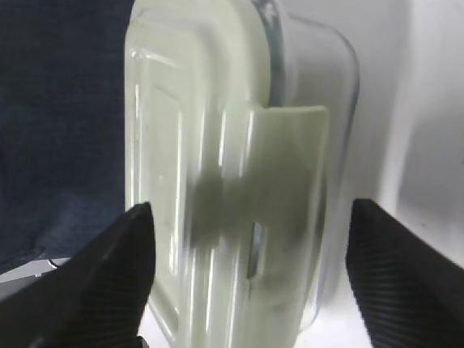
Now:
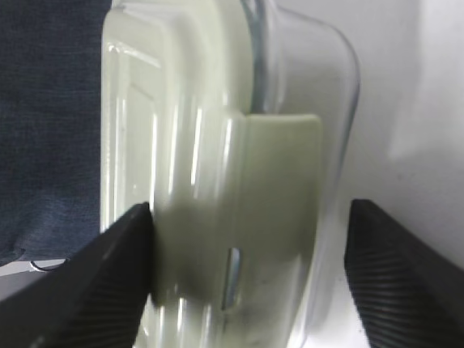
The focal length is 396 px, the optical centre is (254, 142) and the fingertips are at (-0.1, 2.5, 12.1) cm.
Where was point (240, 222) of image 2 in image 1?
[261, 201]
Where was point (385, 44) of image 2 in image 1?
[379, 44]
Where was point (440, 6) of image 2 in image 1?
[428, 6]
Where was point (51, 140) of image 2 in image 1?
[69, 141]
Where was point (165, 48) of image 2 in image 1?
[191, 54]
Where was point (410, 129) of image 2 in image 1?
[405, 117]
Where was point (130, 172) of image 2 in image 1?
[155, 165]
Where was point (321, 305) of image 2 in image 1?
[331, 278]
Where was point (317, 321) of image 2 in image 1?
[328, 294]
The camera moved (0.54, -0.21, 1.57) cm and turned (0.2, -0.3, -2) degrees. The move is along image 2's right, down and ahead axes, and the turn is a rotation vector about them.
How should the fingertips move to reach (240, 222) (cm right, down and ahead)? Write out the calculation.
Same point in image 1: (261, 201)
Lens distortion: small
Corrected for the turn = (261, 201) rotated by (-0.2, 0.3, 2) degrees = (261, 203)
Parallax in x = 261 - 240 = 21 px
Pixels from centre = 261 - 254 = 7 px
Depth = (focal length · move right - pixels from centre · move ahead) / parallax = (396 · 0.54 - 7 · 1.57) / 21 = (213.84 - 10.99) / 21 = 202.85 / 21 = 9.7 cm
Right of the camera = (x - centre x) · depth / focal length = (240 - 254) · 9.7 / 396 = -0.3 cm
Down from the camera = (y - centre y) · depth / focal length = (222 - 142) · 9.7 / 396 = 2.0 cm
Offset = (right, down, depth) - fingertips = (-0.3, 2.0, 9.7) - (-0.1, 2.5, 12.1) = (-0.2, -0.5, -2.4) cm
Would the fingertips close on that exact spot? maybe
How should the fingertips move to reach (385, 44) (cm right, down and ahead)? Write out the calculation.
Same point in image 1: (379, 44)
Lens distortion: small
Corrected for the turn = (379, 44) rotated by (-0.2, 0.3, 2) degrees = (385, 50)
Parallax in y = 50 - 44 = 6 px, too small to triangulate
Estimated depth ≈ 12.4 cm
Right of the camera = (x - centre x) · depth / focal length = (385 - 254) · 12.4 / 396 = 4.1 cm
Down from the camera = (y - centre y) · depth / focal length = (44 - 142) · 12.4 / 396 = -3.1 cm
Offset = (right, down, depth) - fingertips = (4.1, -3.1, 12.4) - (-0.1, 2.5, 12.1) = (4.2, -5.6, 0.3) cm
Would the fingertips close on that exact spot? no
